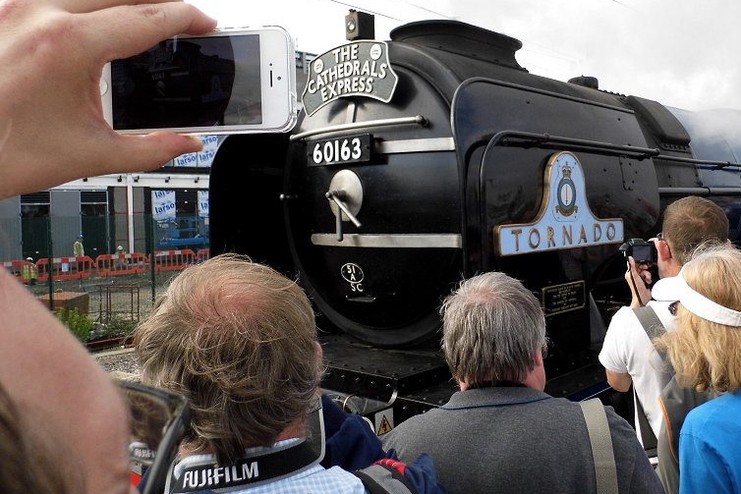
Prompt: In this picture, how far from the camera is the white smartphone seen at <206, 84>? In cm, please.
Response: 51.3 centimetres, roughly.

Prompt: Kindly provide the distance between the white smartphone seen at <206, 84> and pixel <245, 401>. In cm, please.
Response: They're about 19.8 centimetres apart.

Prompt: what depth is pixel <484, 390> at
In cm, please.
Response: About 61.1 centimetres.

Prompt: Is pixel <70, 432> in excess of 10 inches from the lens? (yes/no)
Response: yes

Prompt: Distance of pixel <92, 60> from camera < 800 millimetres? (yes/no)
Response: yes

